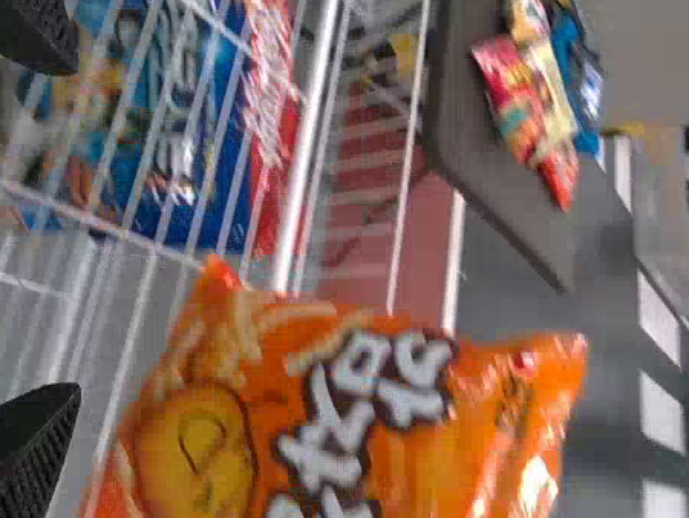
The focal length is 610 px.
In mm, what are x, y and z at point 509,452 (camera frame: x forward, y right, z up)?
(267, 71, -83)

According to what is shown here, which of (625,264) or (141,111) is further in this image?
(625,264)

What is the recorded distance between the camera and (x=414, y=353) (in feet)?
0.942

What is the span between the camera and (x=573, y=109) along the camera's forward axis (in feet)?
4.873

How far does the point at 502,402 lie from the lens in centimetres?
27.3

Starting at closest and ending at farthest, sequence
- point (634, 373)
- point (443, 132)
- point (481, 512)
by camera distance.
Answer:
point (481, 512), point (443, 132), point (634, 373)

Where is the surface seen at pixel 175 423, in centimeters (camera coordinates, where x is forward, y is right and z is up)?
(30.3, -8.5, -8.2)

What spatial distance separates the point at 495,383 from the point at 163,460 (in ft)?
0.538

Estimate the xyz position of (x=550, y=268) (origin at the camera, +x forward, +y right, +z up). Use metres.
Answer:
(1.442, 0.482, -0.022)

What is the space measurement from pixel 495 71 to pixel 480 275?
1.882 m

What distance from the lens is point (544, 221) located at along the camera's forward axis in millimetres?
1413

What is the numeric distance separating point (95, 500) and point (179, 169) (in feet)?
0.720

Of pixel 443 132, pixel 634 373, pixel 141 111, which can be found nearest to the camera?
pixel 141 111

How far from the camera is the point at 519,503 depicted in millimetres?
264

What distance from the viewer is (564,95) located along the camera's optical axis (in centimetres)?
133.5

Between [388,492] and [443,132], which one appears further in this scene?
[443,132]

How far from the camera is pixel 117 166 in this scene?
0.432 meters

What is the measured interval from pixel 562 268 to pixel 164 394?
1348mm

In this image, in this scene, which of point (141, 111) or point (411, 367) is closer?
point (411, 367)

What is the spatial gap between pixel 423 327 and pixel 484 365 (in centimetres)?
3.6

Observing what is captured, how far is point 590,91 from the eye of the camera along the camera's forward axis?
5.115ft

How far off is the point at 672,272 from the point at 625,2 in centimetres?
492.9

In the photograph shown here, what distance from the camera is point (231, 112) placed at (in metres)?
0.435
